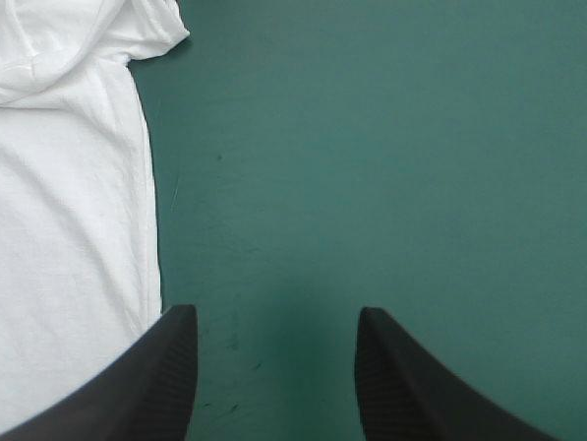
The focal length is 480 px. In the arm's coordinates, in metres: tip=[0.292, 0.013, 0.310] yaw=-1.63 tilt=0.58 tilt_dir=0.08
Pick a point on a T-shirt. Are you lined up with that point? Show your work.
T-shirt: at (59, 268)
Going straight down, the gripper lands at: (298, 326)
Offset right in the image ≈ -0.177 m
Offset up in the image ≈ 0.038 m
Image right, in the arm's axes = (cos(yaw), sin(yaw)) = (cos(-1.63), sin(-1.63)) = (-0.059, -0.998)
Image up, in the arm's axes = (-sin(yaw), cos(yaw)) = (0.998, -0.059)
Move = offset right × image right + offset up × image up = -0.177 × (-0.059, -0.998) + 0.038 × (0.998, -0.059) = (0.048, 0.174) m
New position = tip + move = (0.292, 0.013) + (0.048, 0.174) = (0.340, 0.187) m
Distance to move = √(0.048² + 0.174²) = 0.180 m
Lined up (within 0.02 m)? 0.180 ≥ 0.02, so no
